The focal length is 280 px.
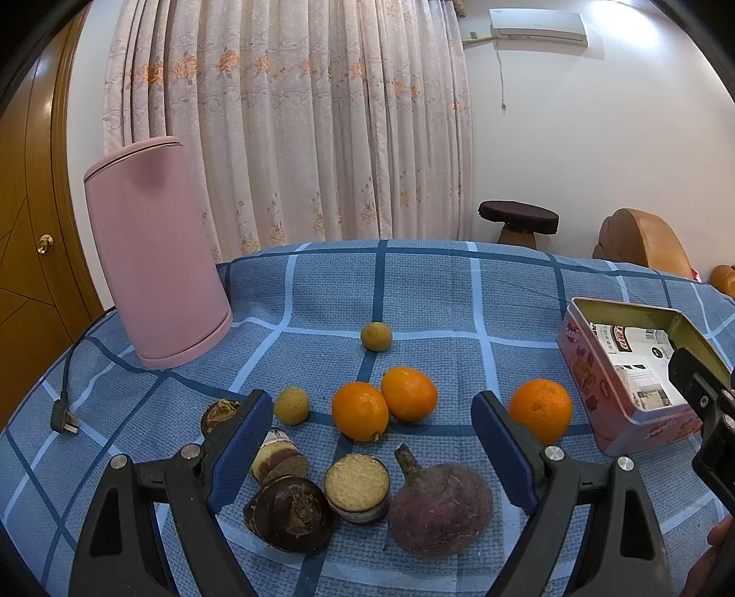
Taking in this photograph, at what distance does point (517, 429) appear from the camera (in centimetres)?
7.9

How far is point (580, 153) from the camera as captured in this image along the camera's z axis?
1.502 meters

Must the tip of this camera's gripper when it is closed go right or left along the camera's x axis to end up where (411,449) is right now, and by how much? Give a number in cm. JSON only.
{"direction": "right", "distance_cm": 2.6}

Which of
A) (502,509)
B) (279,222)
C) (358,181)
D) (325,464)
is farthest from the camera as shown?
(358,181)

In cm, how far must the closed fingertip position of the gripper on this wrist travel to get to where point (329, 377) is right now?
10.3

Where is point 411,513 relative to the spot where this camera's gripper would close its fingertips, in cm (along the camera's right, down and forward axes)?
(1.7, 4.7, -3.5)

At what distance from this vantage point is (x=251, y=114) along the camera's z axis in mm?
754

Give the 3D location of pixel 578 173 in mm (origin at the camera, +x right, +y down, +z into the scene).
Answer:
(1691, -1157, 1605)

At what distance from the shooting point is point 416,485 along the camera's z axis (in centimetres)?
10.5

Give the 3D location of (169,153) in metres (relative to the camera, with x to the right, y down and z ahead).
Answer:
(-0.184, -0.150, 0.177)

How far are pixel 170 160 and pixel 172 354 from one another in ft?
0.634

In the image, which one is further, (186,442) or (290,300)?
(290,300)

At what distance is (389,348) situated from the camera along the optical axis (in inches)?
10.05

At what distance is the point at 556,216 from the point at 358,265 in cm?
193.1

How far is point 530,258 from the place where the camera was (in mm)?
285

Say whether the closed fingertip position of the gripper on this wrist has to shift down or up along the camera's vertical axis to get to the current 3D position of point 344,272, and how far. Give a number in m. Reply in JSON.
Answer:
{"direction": "up", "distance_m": 0.083}

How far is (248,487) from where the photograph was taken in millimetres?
139

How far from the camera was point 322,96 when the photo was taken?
3.006 ft

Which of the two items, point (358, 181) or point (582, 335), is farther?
point (358, 181)

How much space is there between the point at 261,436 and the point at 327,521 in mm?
63

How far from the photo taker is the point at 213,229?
790 mm

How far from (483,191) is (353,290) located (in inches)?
95.78

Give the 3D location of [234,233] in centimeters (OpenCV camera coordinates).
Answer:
(-47.0, -29.0, 87.4)

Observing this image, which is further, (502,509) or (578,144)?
(578,144)

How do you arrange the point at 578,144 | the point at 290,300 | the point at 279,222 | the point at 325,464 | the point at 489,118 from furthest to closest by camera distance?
the point at 489,118 → the point at 578,144 → the point at 279,222 → the point at 290,300 → the point at 325,464

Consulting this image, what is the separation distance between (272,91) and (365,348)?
1.096 metres

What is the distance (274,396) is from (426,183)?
1.902 meters
